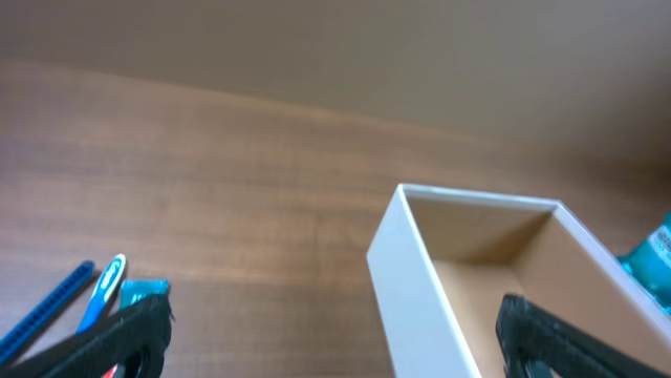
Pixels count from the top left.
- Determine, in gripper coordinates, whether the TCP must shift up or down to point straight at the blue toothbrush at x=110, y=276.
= down
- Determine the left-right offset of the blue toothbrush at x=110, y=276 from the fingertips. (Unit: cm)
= 18.4 left
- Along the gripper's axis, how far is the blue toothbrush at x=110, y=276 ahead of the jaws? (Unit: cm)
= 14.5
